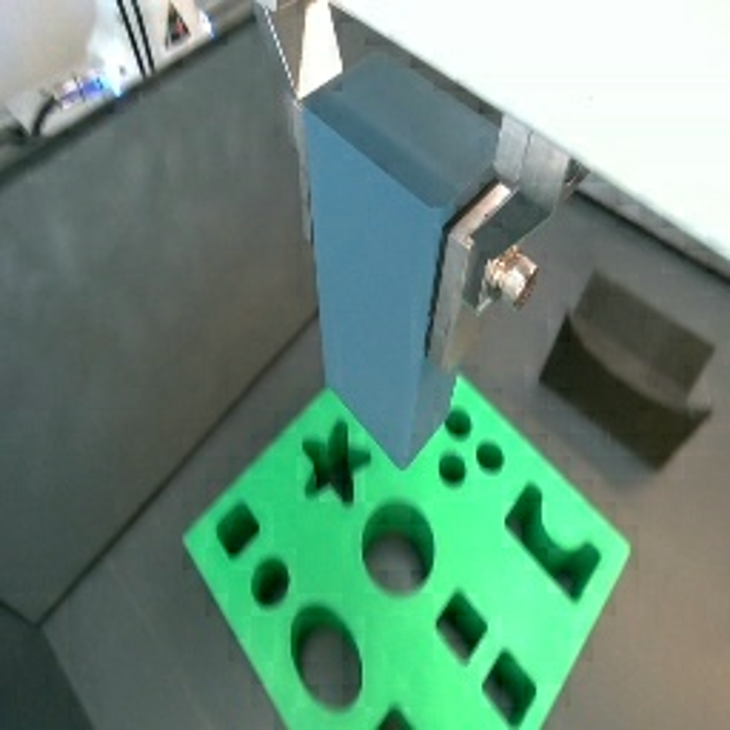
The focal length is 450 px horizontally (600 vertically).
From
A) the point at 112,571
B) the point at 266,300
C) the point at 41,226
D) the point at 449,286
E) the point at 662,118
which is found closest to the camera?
the point at 662,118

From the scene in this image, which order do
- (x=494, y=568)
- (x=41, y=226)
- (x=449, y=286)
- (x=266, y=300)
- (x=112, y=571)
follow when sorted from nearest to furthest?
(x=449, y=286)
(x=494, y=568)
(x=41, y=226)
(x=112, y=571)
(x=266, y=300)

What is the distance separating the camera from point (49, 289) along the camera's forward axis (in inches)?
13.37

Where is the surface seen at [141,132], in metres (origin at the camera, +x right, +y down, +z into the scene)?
(-0.182, -0.150, 0.374)

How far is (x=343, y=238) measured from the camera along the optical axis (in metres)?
0.141

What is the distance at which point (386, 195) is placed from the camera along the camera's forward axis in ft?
0.378

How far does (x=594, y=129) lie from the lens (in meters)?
0.068

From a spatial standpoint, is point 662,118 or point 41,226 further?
point 41,226

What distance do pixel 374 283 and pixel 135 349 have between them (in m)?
0.304

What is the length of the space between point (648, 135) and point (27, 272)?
39.5 cm

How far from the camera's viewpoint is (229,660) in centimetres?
33.2

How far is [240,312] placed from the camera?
0.427 m

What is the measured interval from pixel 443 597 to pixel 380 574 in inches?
2.63

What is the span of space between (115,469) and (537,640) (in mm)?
336

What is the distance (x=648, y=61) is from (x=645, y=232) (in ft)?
1.875

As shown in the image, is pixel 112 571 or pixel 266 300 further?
pixel 266 300

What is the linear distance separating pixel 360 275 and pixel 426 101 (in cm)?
4.3

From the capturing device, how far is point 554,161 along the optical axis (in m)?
0.092

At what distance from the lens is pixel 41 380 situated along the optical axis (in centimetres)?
33.7

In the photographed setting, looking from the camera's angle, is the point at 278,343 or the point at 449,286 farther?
the point at 278,343

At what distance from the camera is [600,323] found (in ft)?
1.504

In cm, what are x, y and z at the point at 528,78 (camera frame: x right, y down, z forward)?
(2.8, -3.5, 7.2)

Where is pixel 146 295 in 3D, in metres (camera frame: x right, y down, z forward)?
(-0.179, -0.047, 0.379)
